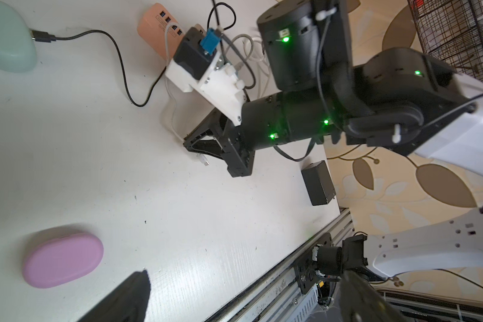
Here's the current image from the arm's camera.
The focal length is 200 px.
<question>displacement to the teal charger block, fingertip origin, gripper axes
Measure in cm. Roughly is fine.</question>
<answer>Left: 23 centimetres / up: 11 centimetres / forward: 17 centimetres.</answer>
